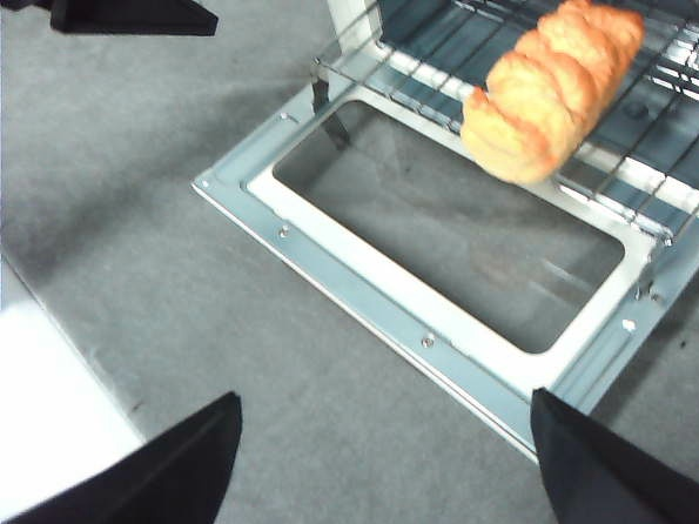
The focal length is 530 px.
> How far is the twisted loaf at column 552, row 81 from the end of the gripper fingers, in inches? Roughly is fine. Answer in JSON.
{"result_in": 8}
